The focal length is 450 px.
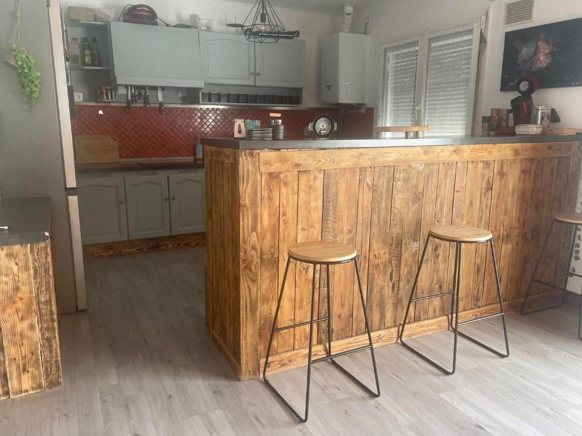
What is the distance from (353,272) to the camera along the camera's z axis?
263cm

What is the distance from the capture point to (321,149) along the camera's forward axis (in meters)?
2.33

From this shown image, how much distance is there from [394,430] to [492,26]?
137 inches

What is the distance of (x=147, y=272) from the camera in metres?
4.07

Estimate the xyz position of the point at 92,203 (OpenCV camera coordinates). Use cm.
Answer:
(-191, -14, 437)

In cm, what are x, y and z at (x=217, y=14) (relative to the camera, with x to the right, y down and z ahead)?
(-84, -234, 519)

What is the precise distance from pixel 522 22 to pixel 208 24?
3.15 m

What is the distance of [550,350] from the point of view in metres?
2.76

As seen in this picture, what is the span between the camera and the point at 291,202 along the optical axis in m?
2.33

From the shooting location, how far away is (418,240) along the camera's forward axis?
2782 mm

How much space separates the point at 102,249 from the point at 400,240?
3.10 meters

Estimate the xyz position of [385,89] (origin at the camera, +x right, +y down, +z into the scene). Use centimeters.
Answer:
(114, -155, 548)

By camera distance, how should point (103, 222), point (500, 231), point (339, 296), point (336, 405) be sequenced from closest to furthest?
point (336, 405) → point (339, 296) → point (500, 231) → point (103, 222)

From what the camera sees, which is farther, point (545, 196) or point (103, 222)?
point (103, 222)

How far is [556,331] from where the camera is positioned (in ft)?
9.86

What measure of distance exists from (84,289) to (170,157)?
2.40 meters

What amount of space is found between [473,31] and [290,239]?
2999 millimetres

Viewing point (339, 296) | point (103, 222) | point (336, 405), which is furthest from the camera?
point (103, 222)

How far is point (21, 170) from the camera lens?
9.47 ft

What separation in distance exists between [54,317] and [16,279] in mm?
255

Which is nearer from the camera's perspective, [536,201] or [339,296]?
[339,296]

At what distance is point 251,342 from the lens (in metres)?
2.36

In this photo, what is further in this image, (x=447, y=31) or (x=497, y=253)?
(x=447, y=31)
